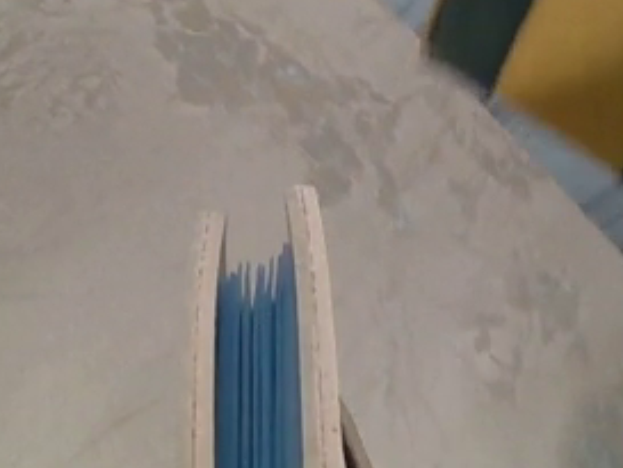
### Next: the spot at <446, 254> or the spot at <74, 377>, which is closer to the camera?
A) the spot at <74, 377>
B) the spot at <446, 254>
A

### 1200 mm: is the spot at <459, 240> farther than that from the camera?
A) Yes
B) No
B

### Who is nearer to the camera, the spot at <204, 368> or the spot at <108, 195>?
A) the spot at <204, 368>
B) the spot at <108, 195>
A

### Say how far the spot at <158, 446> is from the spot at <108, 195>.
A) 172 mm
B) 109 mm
B

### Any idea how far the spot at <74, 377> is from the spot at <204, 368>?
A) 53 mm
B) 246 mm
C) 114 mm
B

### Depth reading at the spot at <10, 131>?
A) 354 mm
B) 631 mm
A

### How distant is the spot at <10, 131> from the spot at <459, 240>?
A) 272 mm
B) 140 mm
A

